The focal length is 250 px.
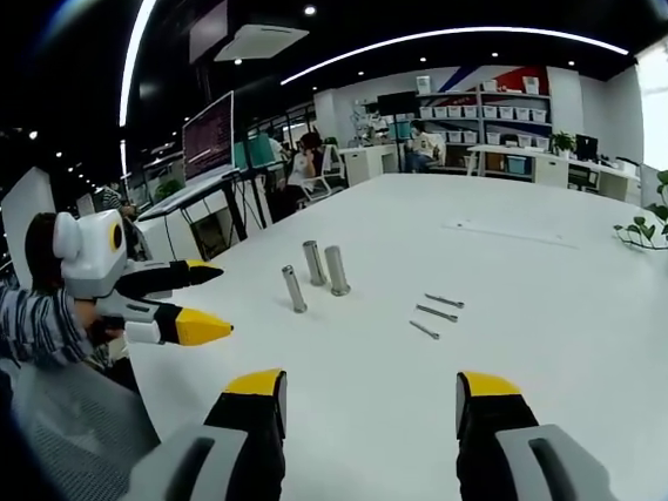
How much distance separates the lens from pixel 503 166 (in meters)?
3.654

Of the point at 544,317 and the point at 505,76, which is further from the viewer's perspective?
the point at 505,76

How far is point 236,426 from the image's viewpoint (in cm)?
6.3

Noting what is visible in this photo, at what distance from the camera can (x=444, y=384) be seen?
0.175 meters

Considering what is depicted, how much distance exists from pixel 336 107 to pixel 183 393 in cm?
673.3

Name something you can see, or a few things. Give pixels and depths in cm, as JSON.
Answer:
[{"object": "cotter pins", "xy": [438, 312], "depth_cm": 25.5}]

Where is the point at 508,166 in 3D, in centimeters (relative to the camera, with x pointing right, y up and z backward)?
(311.8, 160.8, -351.1)

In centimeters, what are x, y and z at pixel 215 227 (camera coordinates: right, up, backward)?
(-116.1, 23.9, -222.9)

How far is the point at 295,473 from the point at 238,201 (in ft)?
6.996

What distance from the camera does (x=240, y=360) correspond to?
0.812ft

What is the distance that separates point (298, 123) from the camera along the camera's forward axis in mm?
5761

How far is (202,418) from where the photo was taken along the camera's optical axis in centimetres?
17.7

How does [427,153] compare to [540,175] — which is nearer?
[540,175]

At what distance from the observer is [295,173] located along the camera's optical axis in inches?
102.13

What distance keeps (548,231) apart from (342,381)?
1.617 ft

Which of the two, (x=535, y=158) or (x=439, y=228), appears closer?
(x=439, y=228)

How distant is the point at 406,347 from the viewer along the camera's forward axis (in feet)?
0.734

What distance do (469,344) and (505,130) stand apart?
521.1 centimetres
